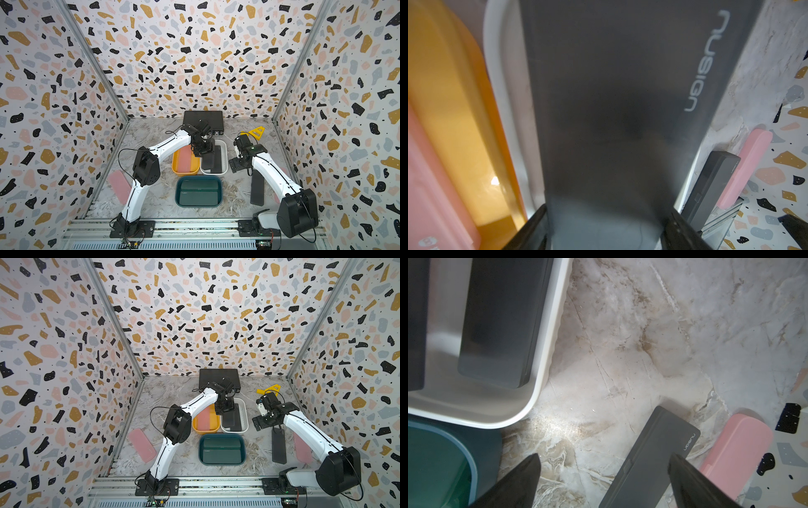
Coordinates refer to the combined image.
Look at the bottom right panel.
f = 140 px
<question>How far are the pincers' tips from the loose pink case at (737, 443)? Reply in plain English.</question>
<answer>Roughly 254 millimeters.</answer>
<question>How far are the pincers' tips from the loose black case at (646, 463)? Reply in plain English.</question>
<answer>Roughly 138 millimeters.</answer>
